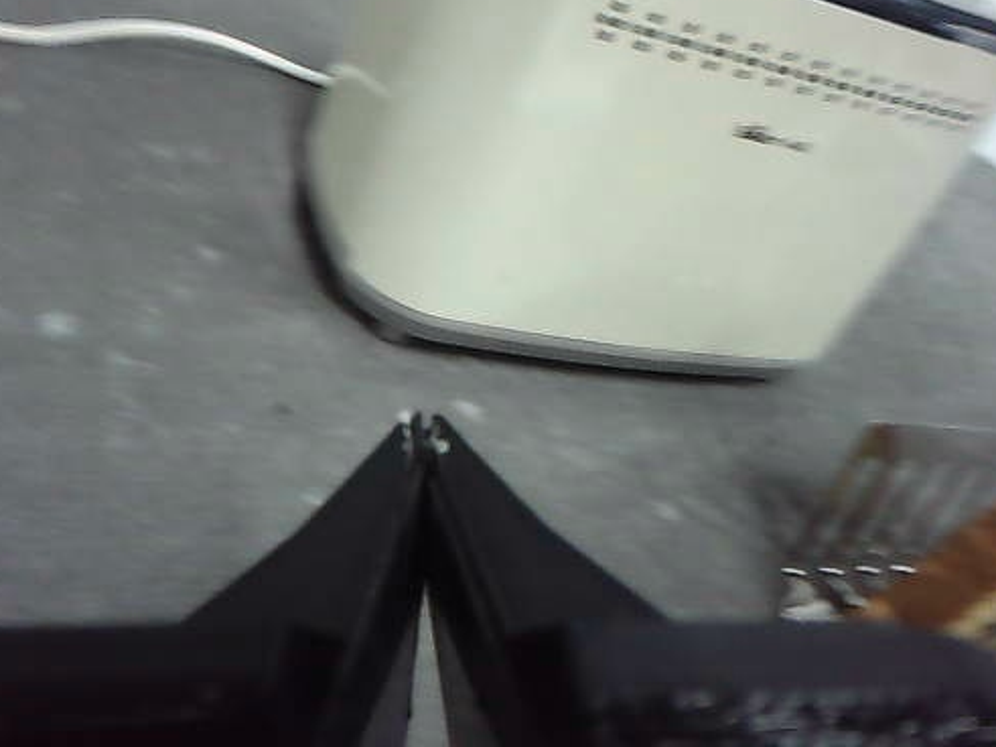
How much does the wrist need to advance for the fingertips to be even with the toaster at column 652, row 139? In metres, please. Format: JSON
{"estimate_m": 0.184}
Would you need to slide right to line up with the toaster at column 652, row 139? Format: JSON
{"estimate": true}
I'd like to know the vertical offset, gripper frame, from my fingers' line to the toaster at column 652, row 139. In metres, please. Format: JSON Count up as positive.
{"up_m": 0.003}
